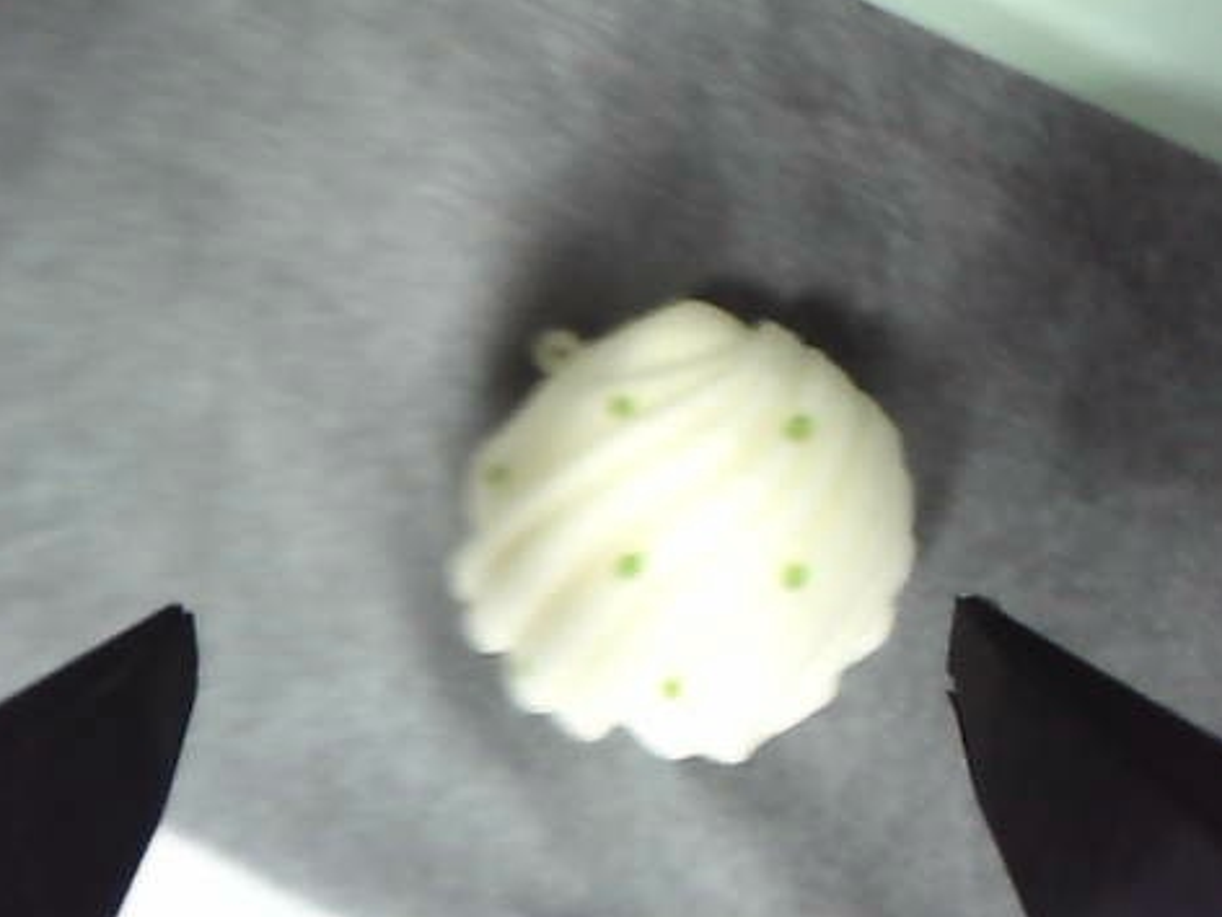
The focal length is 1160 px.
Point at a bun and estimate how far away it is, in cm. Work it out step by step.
Location: (689, 524)
Edge pixels: (471, 467), (897, 598)
Apparent span = √((897 − 471)² + (598 − 467)²) = 446 px
Real span ≈ 5.6 cm
Distance from the camera = focal length × real span / apparent span = 1160 × 5.6 / 446 = 14.6 cm
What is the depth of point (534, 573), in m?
0.141
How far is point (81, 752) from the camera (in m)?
0.098
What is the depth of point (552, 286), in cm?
16.0
